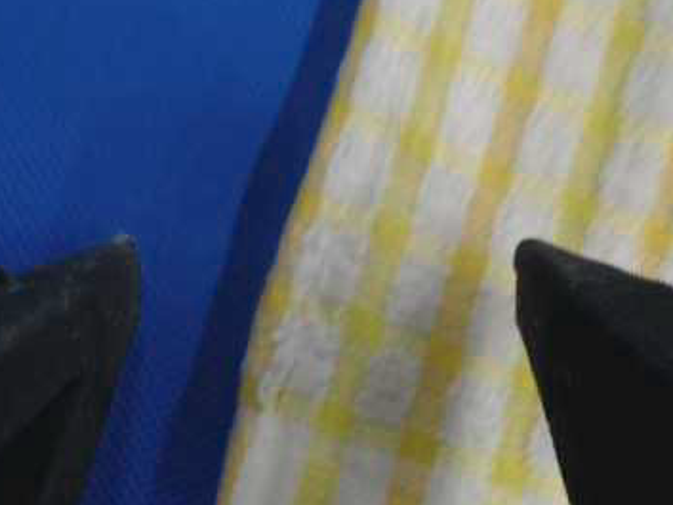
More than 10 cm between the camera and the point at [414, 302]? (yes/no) Yes
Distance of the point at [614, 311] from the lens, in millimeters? Around 126 mm
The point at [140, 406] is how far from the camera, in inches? Around 6.5 in
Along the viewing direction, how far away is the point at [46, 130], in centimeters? Around 16.6 cm
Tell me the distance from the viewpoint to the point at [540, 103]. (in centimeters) Around 17.3 cm
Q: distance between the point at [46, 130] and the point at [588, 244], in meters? Around 0.078 m
